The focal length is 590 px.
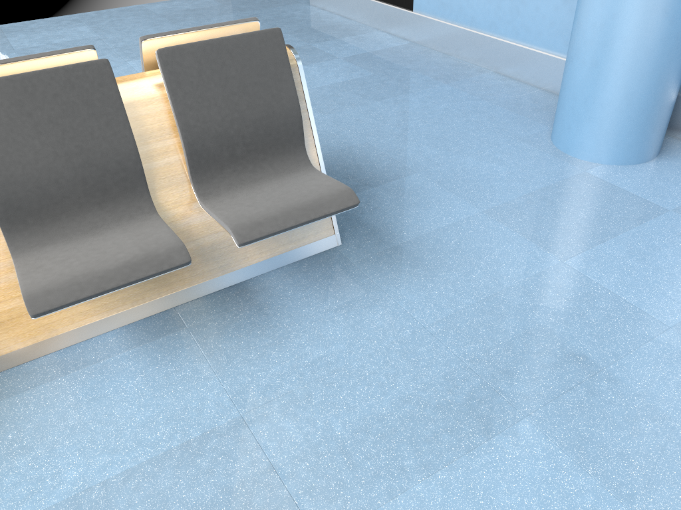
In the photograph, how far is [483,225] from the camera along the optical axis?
2729mm

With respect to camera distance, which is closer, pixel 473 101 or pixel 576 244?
pixel 576 244

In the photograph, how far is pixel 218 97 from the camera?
85.8 inches

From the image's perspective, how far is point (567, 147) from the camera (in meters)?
3.29

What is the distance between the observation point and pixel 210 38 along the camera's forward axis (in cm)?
233

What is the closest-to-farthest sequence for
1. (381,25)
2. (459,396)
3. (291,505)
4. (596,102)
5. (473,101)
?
(291,505)
(459,396)
(596,102)
(473,101)
(381,25)

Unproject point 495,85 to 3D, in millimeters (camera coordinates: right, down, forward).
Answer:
(1110, -1215, 4234)

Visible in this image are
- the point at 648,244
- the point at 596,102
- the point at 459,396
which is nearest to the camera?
the point at 459,396

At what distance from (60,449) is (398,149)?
2.35m

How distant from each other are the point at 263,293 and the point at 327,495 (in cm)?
94

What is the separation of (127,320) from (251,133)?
2.79 ft

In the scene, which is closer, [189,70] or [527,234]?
[189,70]

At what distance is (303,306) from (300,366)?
0.32 meters

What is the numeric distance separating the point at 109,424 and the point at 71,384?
25 centimetres

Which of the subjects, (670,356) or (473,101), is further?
(473,101)

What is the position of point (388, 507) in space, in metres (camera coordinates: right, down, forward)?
(0.13, 0.68, 1.59)

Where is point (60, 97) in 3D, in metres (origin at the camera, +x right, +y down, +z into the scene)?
(-0.92, -0.51, 1.93)

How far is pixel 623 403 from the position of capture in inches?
73.3

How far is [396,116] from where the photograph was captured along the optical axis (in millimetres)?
3817

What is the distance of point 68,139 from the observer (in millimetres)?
1957

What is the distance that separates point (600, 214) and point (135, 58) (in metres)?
3.99

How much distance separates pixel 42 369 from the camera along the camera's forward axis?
204cm

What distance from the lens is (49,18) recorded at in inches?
245
